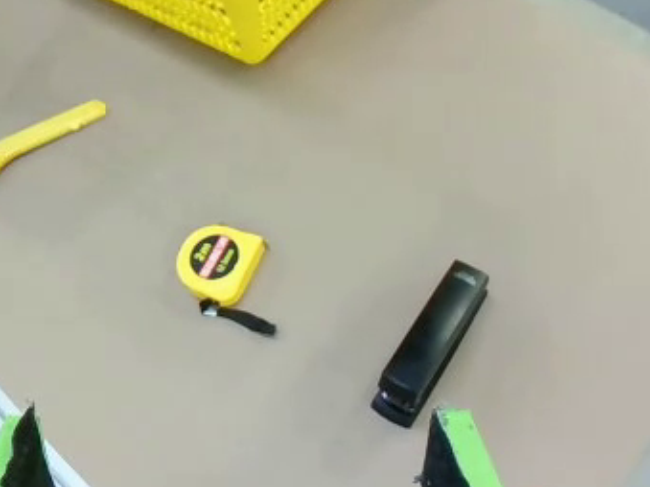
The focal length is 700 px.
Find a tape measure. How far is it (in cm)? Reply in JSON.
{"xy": [217, 259], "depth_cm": 52.9}
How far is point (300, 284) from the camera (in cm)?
52.7
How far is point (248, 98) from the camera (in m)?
0.631
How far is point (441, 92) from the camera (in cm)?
59.3
